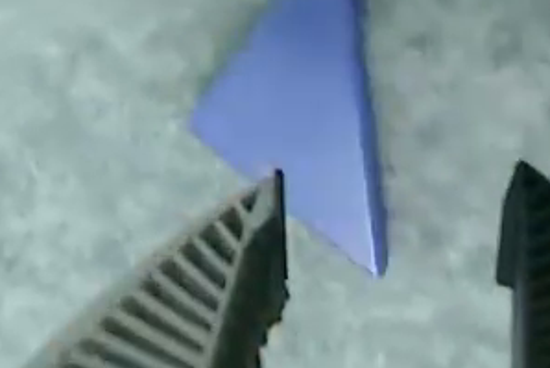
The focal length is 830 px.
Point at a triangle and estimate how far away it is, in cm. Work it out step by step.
Location: (305, 102)
Endpoints: (190, 119), (371, 101)
Apparent size = √((371 - 190)² + (119 - 101)²) = 182 px
Actual size ≈ 3.5 cm
Distance = focal length × actual size / apparent size = 830 × 3.5 / 182 = 16.0 cm
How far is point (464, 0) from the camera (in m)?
0.150
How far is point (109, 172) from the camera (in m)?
0.171
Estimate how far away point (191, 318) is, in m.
0.097
